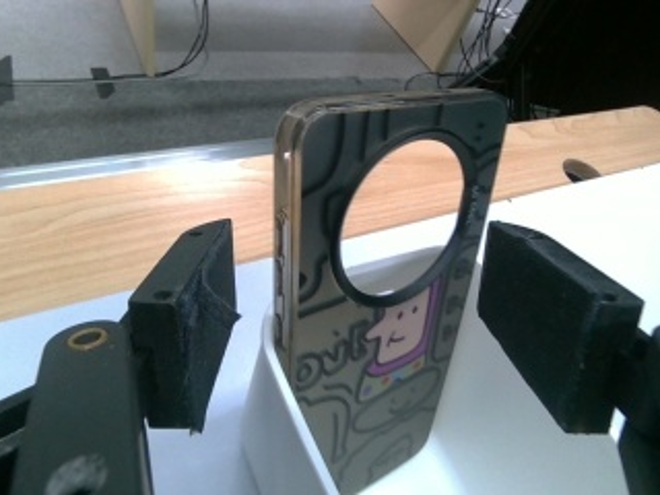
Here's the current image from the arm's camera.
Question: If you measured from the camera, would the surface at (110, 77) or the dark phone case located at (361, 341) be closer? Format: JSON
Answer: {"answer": "dark phone case located at (361, 341)"}

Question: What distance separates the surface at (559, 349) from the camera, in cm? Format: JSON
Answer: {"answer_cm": 8.0}

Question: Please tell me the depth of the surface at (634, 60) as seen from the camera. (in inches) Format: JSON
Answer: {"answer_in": 48.7}

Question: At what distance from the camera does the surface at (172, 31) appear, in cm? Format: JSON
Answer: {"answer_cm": 154.1}

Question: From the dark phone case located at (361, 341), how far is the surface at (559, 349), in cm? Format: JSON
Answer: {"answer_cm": 7.1}

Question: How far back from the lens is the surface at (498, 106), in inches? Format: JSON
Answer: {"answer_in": 5.3}

